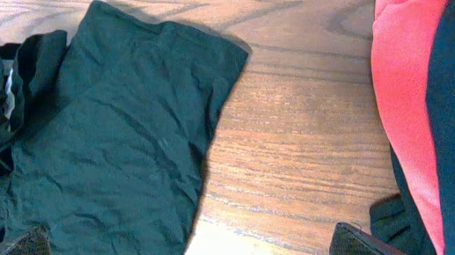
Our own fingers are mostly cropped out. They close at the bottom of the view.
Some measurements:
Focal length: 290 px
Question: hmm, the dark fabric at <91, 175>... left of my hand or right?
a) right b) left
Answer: b

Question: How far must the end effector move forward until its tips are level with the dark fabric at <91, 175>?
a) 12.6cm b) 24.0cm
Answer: b

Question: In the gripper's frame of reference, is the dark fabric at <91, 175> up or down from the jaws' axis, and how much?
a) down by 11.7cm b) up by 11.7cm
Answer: a

